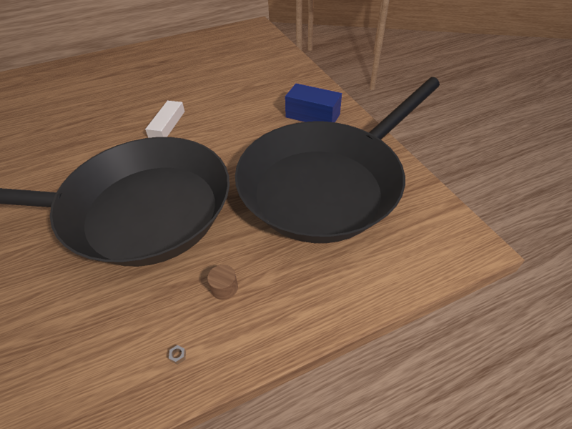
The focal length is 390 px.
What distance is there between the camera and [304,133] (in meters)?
0.636

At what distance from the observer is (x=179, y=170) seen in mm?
623

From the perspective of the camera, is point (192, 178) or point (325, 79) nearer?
point (192, 178)

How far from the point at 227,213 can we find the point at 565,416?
1.006 metres

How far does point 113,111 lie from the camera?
2.451 ft

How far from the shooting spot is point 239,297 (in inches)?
18.58

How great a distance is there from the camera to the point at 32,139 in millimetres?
694

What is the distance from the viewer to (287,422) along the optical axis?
38.12 inches

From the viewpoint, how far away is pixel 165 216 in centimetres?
55.8

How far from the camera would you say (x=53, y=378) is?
1.355 ft

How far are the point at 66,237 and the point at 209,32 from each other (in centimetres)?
68.4

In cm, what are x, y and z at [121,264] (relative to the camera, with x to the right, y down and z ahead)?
(-20.4, 6.2, 48.1)

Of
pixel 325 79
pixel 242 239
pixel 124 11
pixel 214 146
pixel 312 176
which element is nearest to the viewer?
pixel 242 239

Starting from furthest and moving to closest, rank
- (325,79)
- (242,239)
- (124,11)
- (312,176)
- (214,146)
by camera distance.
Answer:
(124,11), (325,79), (214,146), (312,176), (242,239)

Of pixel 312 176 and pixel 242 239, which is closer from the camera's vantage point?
pixel 242 239

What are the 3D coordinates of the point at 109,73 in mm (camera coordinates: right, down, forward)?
(-384, -308, 847)

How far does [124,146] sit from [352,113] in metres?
0.402

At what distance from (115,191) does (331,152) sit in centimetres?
34.6

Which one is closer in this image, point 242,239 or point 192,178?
point 242,239

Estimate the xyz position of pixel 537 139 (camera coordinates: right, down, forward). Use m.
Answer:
(1.086, -0.323, 1.680)

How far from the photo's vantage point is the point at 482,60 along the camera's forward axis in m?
2.152

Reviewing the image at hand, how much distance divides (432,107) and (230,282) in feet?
5.604

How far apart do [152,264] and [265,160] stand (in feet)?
0.769
